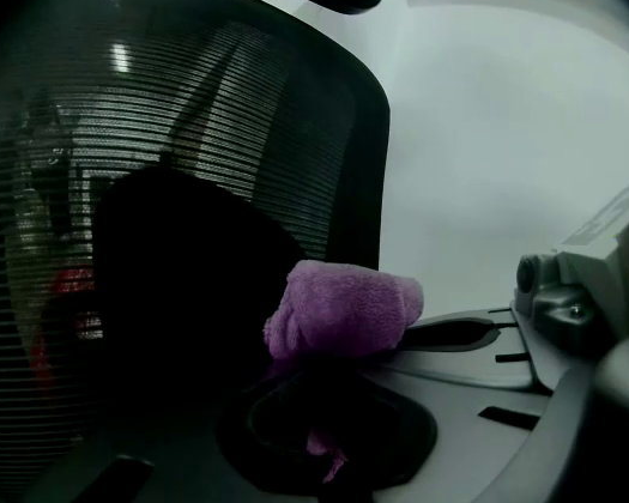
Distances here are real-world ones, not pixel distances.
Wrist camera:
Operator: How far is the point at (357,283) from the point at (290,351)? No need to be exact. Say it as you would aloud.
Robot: two inches
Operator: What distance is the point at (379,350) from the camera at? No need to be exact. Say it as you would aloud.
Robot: four inches
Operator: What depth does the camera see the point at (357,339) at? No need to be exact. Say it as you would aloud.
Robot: four inches
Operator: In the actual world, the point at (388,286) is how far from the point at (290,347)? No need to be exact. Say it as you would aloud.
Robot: three inches
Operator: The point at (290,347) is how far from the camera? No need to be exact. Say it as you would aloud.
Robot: four inches
